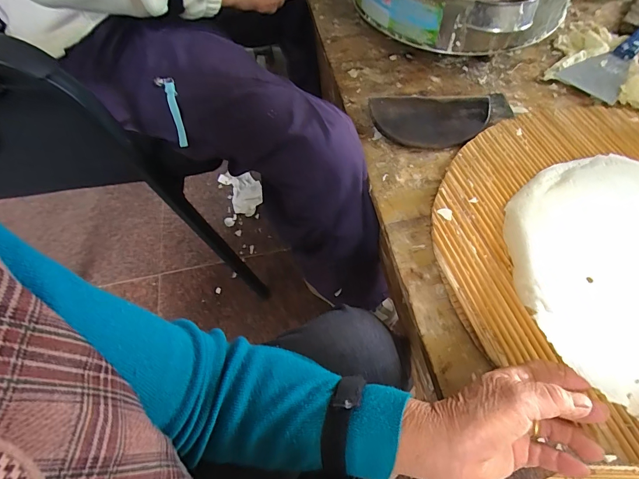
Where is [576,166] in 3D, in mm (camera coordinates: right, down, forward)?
(329, -93, 447)

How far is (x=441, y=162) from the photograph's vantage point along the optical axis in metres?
0.492

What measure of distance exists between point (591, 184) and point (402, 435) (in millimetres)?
379

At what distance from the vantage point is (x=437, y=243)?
1.350 feet

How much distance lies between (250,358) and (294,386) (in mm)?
49

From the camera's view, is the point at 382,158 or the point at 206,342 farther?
the point at 382,158

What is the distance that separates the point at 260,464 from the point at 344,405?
4.01 inches

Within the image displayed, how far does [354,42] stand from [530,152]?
0.380 meters

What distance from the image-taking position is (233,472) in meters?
0.328

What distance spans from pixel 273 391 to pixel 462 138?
40.3cm

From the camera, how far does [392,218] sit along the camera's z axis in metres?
0.449

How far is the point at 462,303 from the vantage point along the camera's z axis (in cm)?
37.2

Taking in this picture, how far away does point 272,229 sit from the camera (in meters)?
1.069

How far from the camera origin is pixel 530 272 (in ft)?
1.126

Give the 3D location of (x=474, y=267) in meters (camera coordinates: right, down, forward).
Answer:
(0.169, 0.031, 0.386)

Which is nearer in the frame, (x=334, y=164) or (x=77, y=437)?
(x=77, y=437)

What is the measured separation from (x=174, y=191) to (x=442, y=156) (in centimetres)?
43.2

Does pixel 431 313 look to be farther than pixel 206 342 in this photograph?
Yes

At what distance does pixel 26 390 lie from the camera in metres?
0.167

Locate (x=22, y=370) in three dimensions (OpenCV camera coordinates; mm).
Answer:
(-130, 58, 169)

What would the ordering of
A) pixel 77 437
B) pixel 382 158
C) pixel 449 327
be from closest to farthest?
pixel 77 437
pixel 449 327
pixel 382 158

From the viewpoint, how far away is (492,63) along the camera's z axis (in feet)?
1.967

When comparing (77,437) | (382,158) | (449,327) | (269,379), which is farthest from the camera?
(382,158)
